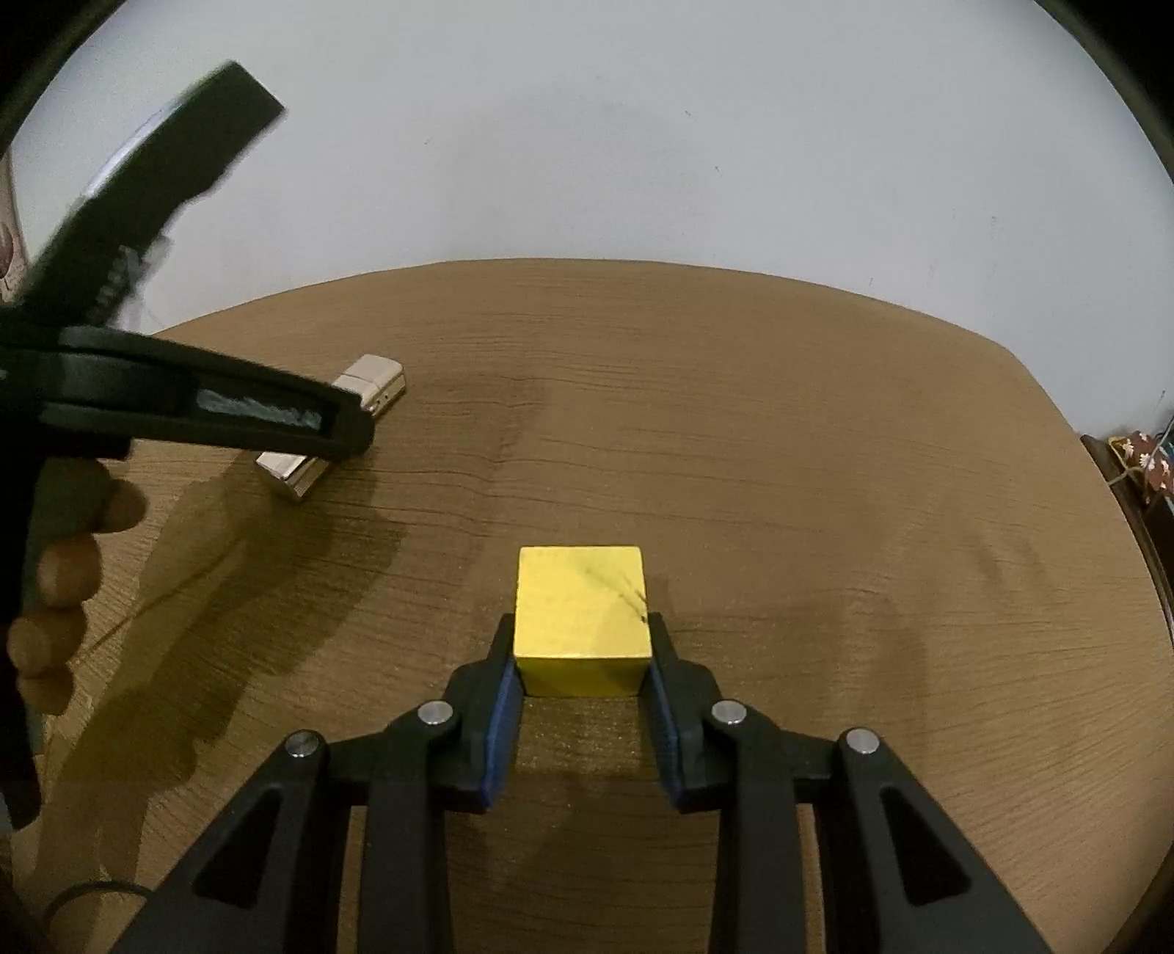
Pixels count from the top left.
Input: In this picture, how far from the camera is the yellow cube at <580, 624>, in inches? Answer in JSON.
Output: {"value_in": 4.0}
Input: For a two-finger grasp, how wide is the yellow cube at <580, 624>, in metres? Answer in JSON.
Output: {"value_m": 0.031}
